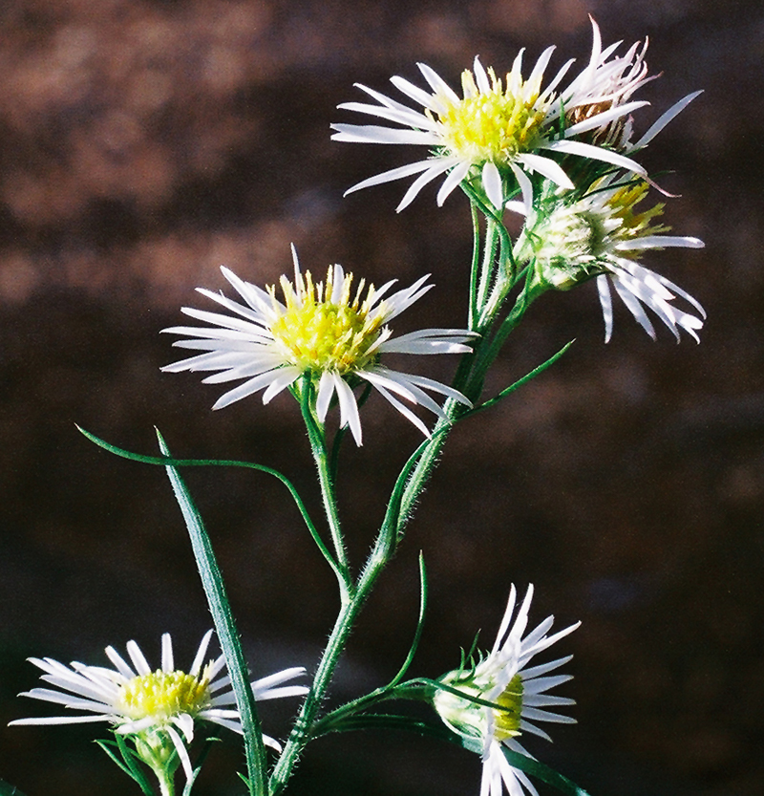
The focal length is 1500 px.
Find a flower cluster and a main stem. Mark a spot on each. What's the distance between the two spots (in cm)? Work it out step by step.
Flower cluster: pixel (510, 123), depth ≈ 8.0 cm
Main stem: pixel (328, 669), depth ≈ 8.1 cm
Gap in the image plane ≈ 3.1 cm
Depth gap = 8.1 - 8.0 = 0.1 cm
Total distance = √(gap in the image plane² + depth gap²) = √(3.1² + 0.1²) = 3.1 cm
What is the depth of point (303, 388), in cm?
7.9
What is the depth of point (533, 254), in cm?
8.0
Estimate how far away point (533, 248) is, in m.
0.080
